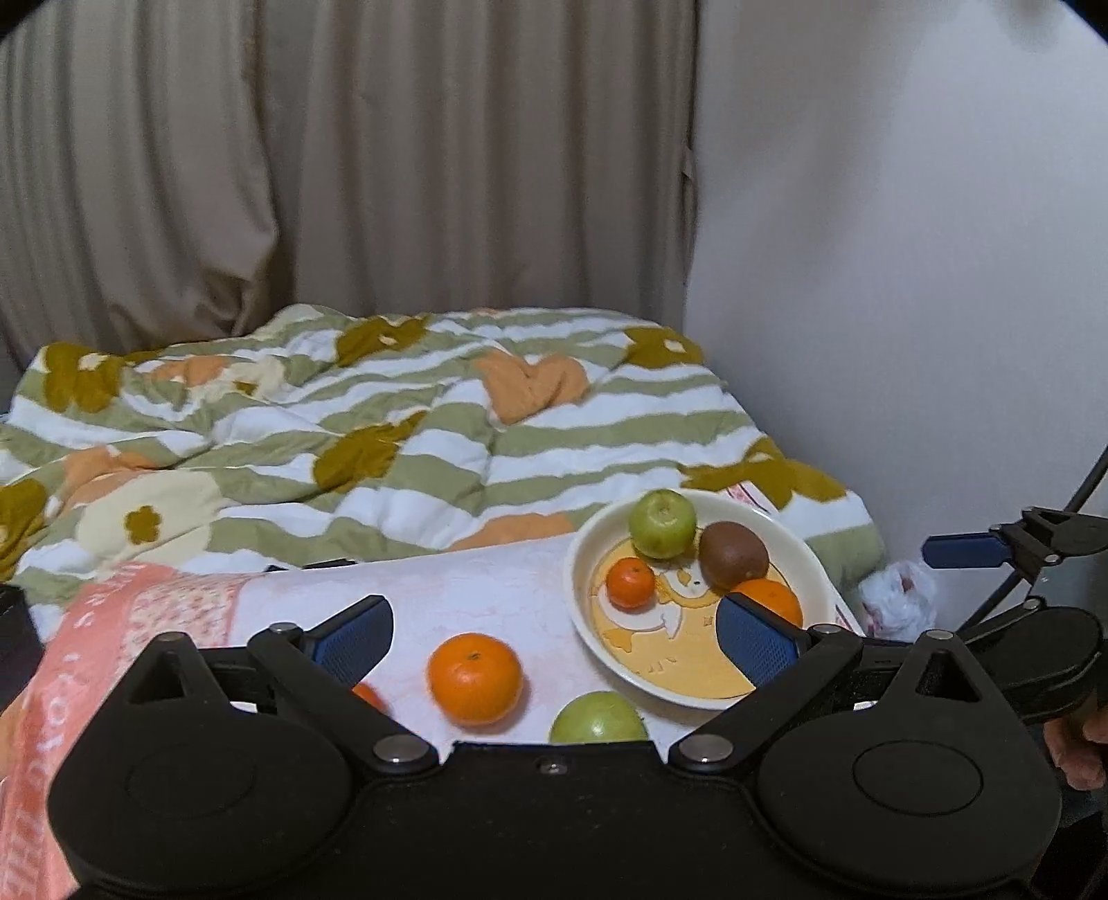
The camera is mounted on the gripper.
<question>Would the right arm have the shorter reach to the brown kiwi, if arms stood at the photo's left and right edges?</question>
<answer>Yes</answer>
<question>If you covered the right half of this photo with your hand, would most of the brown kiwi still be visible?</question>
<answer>No</answer>
